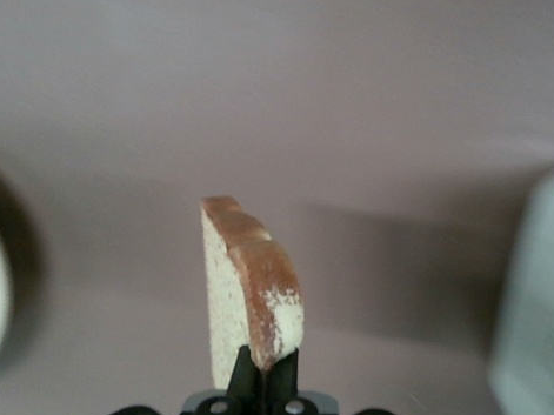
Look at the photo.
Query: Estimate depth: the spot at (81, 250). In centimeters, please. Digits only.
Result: 48.2
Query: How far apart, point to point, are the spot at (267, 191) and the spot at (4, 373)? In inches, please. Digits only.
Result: 15.0
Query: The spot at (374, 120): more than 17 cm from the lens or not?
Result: Yes.
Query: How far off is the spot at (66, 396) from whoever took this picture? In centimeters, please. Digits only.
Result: 52.8
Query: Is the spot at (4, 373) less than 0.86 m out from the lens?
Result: Yes.
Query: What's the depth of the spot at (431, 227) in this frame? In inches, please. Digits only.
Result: 16.4
